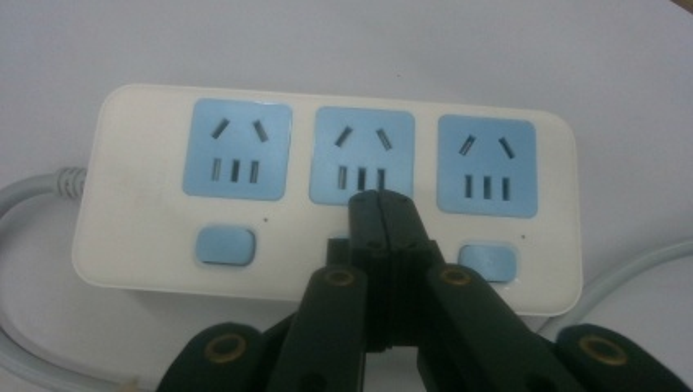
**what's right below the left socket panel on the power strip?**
a blue switch

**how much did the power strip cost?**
can't tell from the photo

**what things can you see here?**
a power strip, a grey cable and a black gripper

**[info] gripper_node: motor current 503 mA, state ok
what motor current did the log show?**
503 mA

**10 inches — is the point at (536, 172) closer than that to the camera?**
yes

